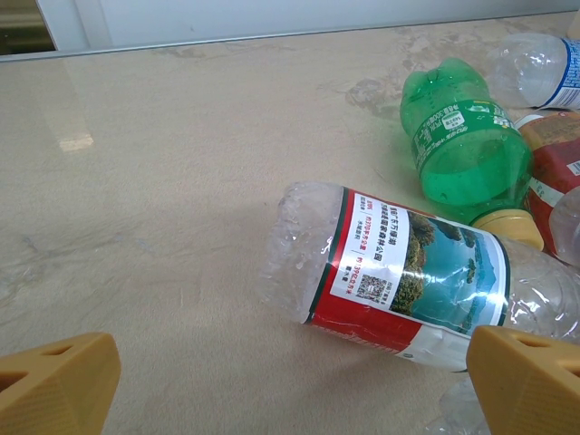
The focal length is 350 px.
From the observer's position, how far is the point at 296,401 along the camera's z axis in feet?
0.499

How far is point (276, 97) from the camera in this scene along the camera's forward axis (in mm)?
318

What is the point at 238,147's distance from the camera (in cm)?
26.7

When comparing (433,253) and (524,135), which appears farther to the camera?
(524,135)

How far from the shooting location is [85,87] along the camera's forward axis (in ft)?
1.013

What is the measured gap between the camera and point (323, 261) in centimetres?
12.7

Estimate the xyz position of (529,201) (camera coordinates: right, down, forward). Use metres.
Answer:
(0.140, -0.008, 0.201)

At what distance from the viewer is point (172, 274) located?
190 millimetres

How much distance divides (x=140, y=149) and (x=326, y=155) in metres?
0.137

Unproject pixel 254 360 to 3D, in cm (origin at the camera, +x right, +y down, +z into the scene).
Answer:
(-1.5, 6.7, 16.3)

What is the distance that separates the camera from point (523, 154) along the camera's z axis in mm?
193

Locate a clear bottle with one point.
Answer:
(399, 272)

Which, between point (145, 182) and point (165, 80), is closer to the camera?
point (145, 182)

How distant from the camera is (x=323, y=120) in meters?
0.296

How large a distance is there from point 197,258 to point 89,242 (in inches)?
2.50

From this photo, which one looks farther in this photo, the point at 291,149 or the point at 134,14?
the point at 134,14

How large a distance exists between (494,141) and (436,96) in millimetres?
59

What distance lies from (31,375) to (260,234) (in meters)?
0.149
